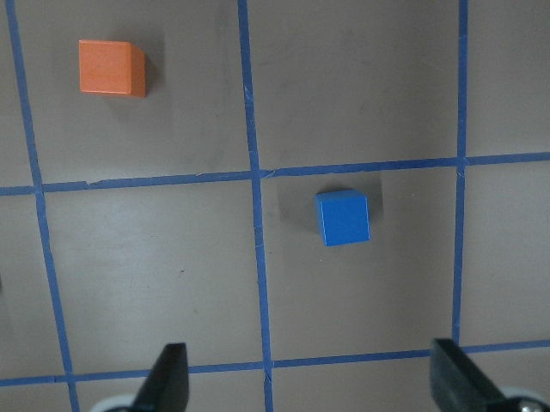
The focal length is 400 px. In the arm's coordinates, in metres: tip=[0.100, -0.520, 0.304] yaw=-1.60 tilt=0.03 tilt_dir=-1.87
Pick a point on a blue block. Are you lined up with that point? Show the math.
Blue block: pixel (342, 209)
Going straight down, the gripper lands at: (280, 224)
Gap right in the picture ~ 0.062 m
Gap up in the picture ~ 0.022 m
Picture right, in the arm's axes = (cos(yaw), sin(yaw)) = (cos(-1.60), sin(-1.60)) = (-0.029, -1.000)
Picture up, in the arm's axes = (-sin(yaw), cos(yaw)) = (1.000, -0.029)
Move = gap right * picture right + gap up * picture up = 0.062 * (-0.029, -1.000) + 0.022 * (1.000, -0.029) = (0.020, -0.063) m
Goal = tip + move = (0.100, -0.520) + (0.020, -0.063) = (0.120, -0.583) m
Length of the move = sqrt(0.020**2 + (-0.063)**2) = 0.066 m
Lined up (within 0.02 m)? 0.066 >= 0.02, so no
